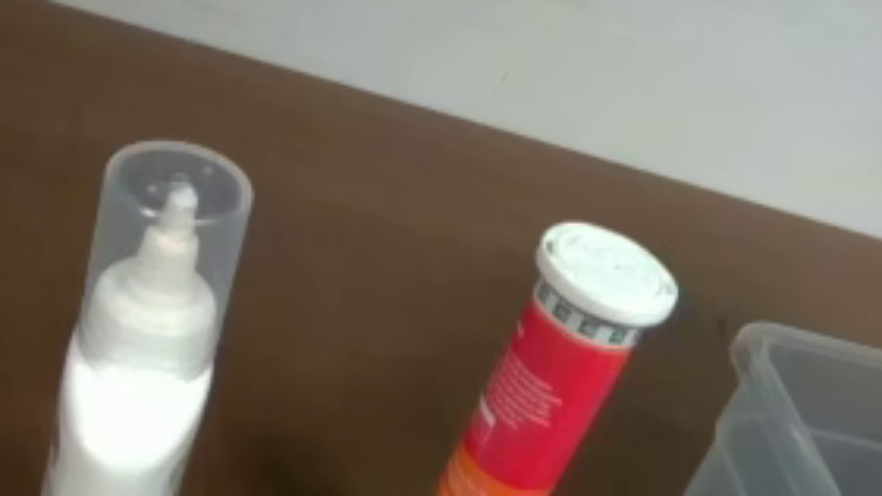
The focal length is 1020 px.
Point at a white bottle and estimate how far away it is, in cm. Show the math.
Pixel: (180, 196)
Edges: (60, 412), (189, 441)
Size in the image = √((189 − 60)² + (441 − 412)²) = 132 px
Real size ≈ 2.6 cm
Depth = focal length × real size / size in the image = 1020 × 2.6 / 132 = 20.1 cm
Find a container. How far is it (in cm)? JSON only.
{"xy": [864, 431], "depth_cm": 32.7}
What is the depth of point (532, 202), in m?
0.573
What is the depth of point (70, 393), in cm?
20.4
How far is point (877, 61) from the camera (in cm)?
63.8
